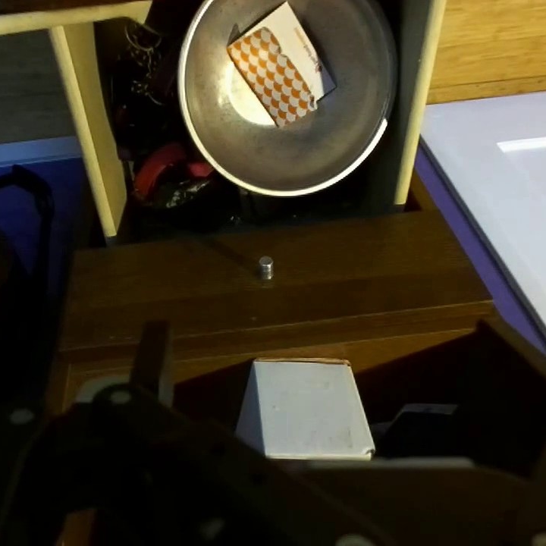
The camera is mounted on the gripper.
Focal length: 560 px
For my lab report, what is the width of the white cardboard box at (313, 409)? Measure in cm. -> About 9.8 cm across.
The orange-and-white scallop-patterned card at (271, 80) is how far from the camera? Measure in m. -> I'd estimate 0.530 m.
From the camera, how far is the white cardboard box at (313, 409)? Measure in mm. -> Roughly 419 mm.
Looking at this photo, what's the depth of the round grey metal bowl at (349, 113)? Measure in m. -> Its depth is about 0.530 m.
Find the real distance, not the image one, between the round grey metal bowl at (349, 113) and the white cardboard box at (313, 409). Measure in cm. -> It's about 28.4 cm.
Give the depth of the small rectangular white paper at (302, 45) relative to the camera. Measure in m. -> It's about 0.525 m away.
